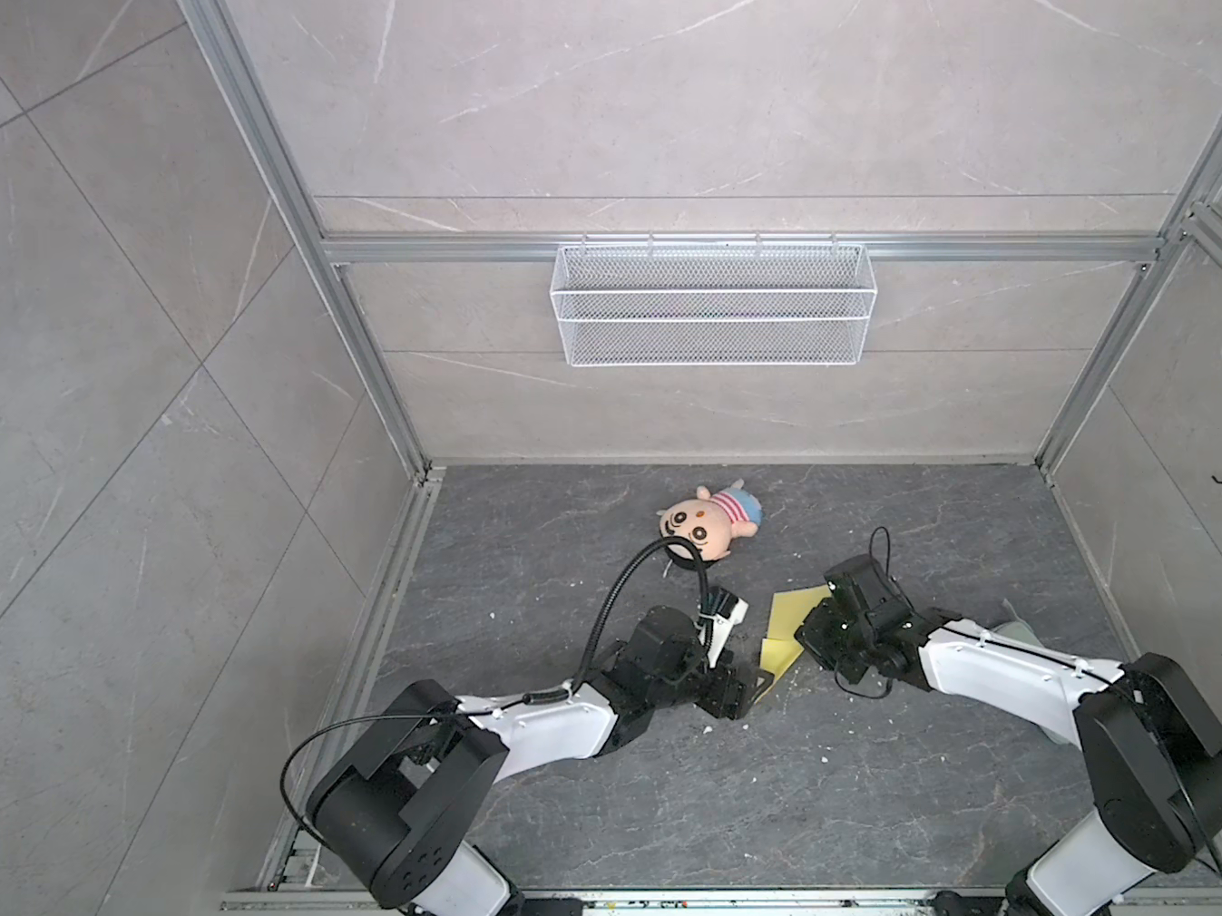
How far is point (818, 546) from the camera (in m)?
1.115
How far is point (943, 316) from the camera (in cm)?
104.9
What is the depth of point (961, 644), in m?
0.619
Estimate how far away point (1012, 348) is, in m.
1.095
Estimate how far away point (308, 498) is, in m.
0.941
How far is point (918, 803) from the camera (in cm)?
84.9
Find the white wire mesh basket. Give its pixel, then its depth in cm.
(775, 315), 95.9 cm
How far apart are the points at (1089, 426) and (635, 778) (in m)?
0.982
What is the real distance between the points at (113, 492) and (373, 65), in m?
0.559
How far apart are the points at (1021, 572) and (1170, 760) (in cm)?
63.2
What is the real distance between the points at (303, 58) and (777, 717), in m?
1.009
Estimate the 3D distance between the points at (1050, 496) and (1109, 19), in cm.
75.0
